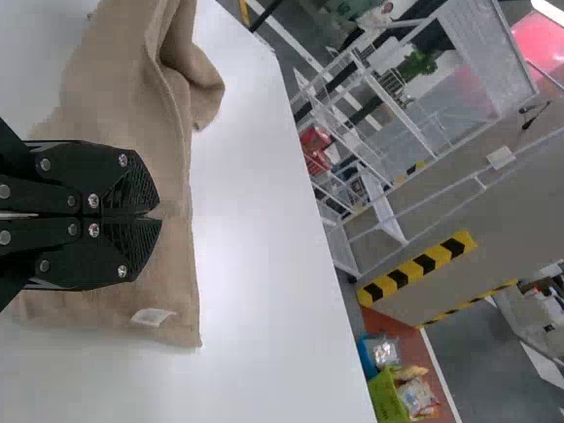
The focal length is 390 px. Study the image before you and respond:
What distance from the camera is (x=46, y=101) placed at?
37.6cm

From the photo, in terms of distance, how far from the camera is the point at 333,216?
104.04 inches

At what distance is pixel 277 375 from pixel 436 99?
2.652 meters

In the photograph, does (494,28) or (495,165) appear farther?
(495,165)

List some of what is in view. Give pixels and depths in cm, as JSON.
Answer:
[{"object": "little white tag", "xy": [155, 317], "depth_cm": 32.9}]

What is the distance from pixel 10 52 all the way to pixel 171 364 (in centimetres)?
34.6

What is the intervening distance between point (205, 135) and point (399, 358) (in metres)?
1.968

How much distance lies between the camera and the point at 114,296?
1.019 feet

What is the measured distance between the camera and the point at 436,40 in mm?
2112

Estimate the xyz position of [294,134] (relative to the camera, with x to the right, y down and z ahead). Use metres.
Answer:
(0.028, -0.176, 0.876)

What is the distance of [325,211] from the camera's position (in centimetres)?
258.1

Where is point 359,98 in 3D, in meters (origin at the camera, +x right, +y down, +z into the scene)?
(1.393, -2.038, 6.882)

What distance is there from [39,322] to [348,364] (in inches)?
14.80

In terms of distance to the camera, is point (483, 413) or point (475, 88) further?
point (483, 413)

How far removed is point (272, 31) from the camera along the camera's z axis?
5.210 meters

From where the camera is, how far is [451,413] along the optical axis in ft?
8.365

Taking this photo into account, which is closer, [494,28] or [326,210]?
[494,28]

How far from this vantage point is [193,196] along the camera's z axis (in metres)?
0.477
